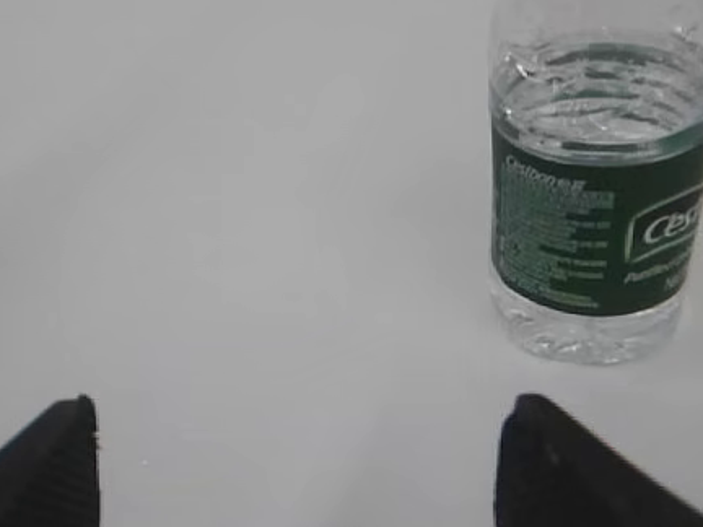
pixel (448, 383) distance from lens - 10.3 inches.
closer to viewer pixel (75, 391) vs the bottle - The bottle.
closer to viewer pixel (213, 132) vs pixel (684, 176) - Pixel (684, 176).
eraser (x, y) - Not visible.
